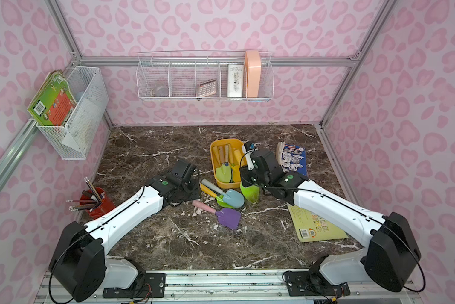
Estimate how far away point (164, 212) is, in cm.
92.1
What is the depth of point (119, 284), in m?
0.591
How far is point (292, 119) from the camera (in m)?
1.261
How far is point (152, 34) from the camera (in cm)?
91.3
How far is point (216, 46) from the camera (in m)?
0.950
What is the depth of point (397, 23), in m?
0.803
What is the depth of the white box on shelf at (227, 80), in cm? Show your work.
Opposite edges: (227, 64), (227, 97)
Physical span ≈ 13.8 cm
Apparent span = 97 − 64 = 33 px
Focal length ≈ 220 px
Distance from the camera = focal length × physical span ÷ apparent span = 220 × 13.8 ÷ 33 = 92.0 cm
